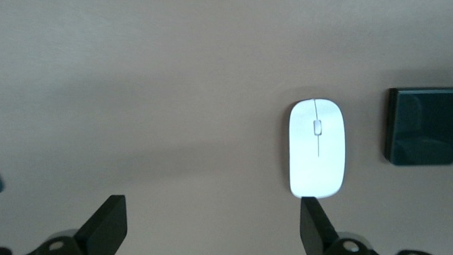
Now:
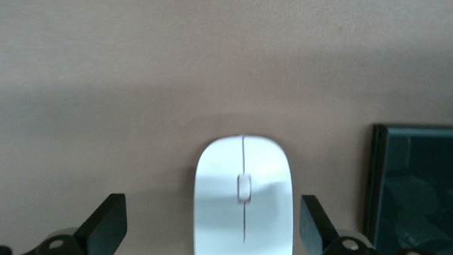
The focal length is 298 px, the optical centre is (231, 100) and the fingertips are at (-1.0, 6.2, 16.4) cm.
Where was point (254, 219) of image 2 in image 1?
[324, 145]
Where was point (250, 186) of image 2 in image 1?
[321, 126]
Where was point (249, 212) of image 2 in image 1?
[321, 140]
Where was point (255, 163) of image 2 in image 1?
[323, 113]
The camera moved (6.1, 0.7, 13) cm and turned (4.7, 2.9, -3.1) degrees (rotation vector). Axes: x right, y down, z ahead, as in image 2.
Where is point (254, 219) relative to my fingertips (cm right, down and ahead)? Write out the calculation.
Same point in image 1: (324, 145)
Lens distortion: small
Corrected for the turn = (324, 145) rotated by (-4.7, -2.9, 3.1) degrees = (306, 174)
Parallax in x = 306 − 254 = 52 px
Pixels from centre = 306 − 231 = 75 px
Depth = (focal length × move right − pixels from centre × move ahead) ÷ parallax = (298 × 6.1 − 75 × 13) ÷ 52 = (1817.8 − 975) ÷ 52 = 842.8 ÷ 52 = 16.2 cm
Right of the camera = (x − centre x) × depth ÷ focal length = (254 − 231) × 16.2 ÷ 298 = 1.3 cm
Down from the camera = (y − centre y) × depth ÷ focal length = (219 − 100) × 16.2 ÷ 298 = 6.5 cm
From the fingertips = (right, down, depth) − fingertips = (1.3, 6.5, 16.2) − (-1.0, 6.2, 16.4) = (2.3, 0.3, -0.2) cm
Between the fingers? maybe
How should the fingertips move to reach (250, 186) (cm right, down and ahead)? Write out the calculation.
Same point in image 1: (321, 126)
Lens distortion: small
Corrected for the turn = (321, 126) rotated by (-4.7, -2.9, 3.1) degrees = (303, 155)
Parallax in x = 303 − 250 = 53 px
Pixels from centre = 303 − 231 = 72 px
Depth = (focal length × move right − pixels from centre × move ahead) ÷ parallax = (298 × 6.1 − 72 × 13) ÷ 53 = (1817.8 − 936) ÷ 53 = 881.8 ÷ 53 = 16.6 cm
Right of the camera = (x − centre x) × depth ÷ focal length = (250 − 231) × 16.6 ÷ 298 = 1.1 cm
Down from the camera = (y − centre y) × depth ÷ focal length = (186 − 100) × 16.6 ÷ 298 = 4.8 cm
From the fingertips = (right, down, depth) − fingertips = (1.1, 4.8, 16.6) − (-1.0, 6.2, 16.4) = (2.1, -1.4, 0.2) cm
Between the fingers? maybe
